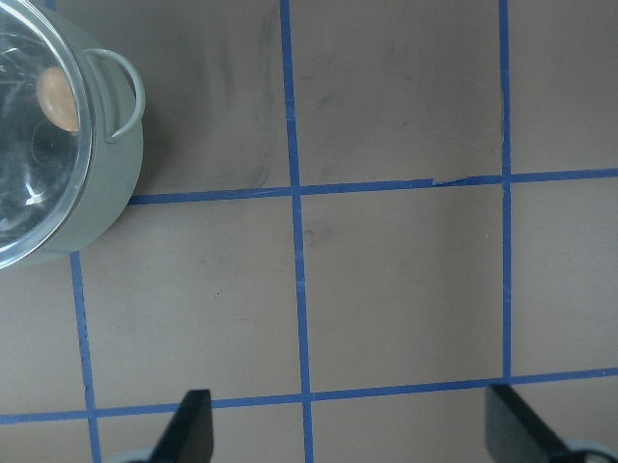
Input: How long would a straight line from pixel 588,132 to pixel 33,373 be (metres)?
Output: 0.679
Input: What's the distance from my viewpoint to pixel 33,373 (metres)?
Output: 0.496
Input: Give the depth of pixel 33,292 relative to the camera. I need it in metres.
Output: 0.487
